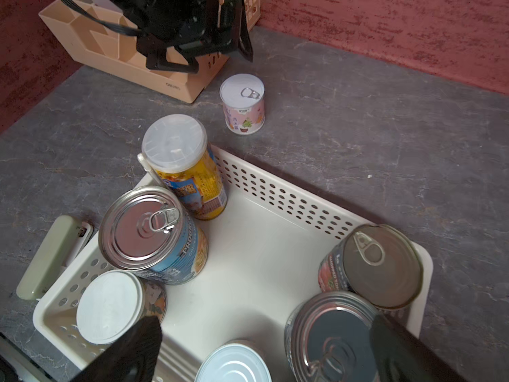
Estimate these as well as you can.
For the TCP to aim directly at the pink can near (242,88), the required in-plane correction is 4 cm to the left and 7 cm up.
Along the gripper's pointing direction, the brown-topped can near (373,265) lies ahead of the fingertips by 10 cm.
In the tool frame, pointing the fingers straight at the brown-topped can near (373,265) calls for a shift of 10 cm to the right and 6 cm down.
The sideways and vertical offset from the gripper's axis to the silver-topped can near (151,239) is 11 cm to the left and 5 cm down.
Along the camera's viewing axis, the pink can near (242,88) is 39 cm out.
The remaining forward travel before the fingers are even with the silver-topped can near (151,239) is 13 cm.
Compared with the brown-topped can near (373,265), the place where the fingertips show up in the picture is lower.
